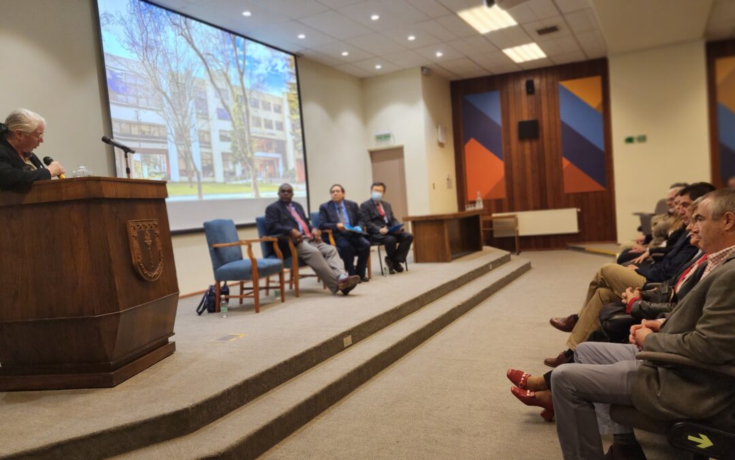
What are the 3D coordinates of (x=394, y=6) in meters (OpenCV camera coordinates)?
(0.34, -2.80, 6.29)

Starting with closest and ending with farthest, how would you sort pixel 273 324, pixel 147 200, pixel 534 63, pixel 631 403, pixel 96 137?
pixel 631 403
pixel 147 200
pixel 273 324
pixel 96 137
pixel 534 63

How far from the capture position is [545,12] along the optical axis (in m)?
6.96

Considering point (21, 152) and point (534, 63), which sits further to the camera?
point (534, 63)

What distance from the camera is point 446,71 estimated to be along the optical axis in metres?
9.73

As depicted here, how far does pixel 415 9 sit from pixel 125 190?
4.98m

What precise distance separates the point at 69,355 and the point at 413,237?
472cm

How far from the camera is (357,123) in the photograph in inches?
376

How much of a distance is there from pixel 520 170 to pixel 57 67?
802 centimetres

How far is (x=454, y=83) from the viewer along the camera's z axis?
1054 cm

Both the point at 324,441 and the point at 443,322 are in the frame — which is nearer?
the point at 324,441

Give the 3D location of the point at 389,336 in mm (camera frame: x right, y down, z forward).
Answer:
(162, 784, 3674)

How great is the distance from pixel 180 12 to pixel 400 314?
14.6ft

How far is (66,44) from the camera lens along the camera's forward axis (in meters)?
4.71

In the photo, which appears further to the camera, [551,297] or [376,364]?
[551,297]

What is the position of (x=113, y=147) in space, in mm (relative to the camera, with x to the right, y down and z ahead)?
(-2555, -828, 5035)

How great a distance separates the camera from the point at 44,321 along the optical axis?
2.51 metres

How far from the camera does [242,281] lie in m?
4.59

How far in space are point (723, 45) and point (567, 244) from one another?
4.23m

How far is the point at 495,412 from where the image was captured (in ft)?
8.34

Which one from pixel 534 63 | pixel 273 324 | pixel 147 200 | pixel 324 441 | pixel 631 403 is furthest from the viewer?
pixel 534 63

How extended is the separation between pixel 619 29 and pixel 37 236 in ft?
26.2

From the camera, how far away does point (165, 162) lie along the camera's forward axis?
5.54 m
